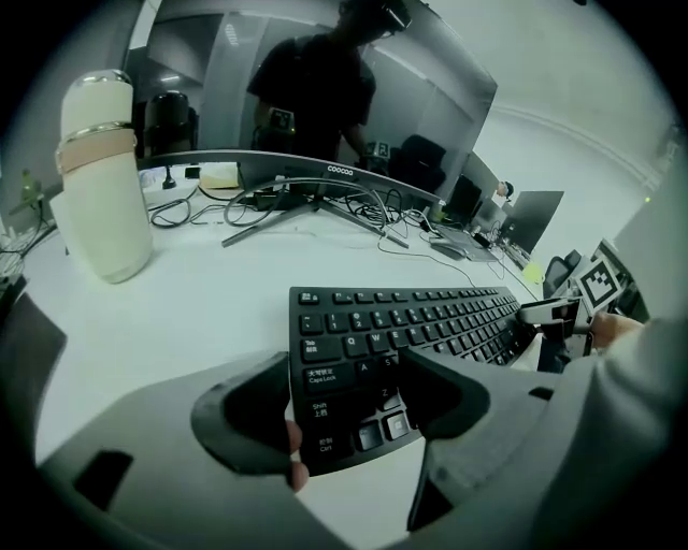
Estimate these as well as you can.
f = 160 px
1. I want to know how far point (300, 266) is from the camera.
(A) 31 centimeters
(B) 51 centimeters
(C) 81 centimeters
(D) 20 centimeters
(D) 20 centimeters
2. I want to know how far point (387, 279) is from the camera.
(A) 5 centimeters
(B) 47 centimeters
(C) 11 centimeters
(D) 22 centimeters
(D) 22 centimeters
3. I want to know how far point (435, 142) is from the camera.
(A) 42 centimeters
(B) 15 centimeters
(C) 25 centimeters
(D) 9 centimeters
(C) 25 centimeters
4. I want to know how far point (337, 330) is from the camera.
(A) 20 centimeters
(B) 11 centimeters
(B) 11 centimeters
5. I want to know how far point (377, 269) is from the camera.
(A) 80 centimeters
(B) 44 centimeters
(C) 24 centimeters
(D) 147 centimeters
(C) 24 centimeters
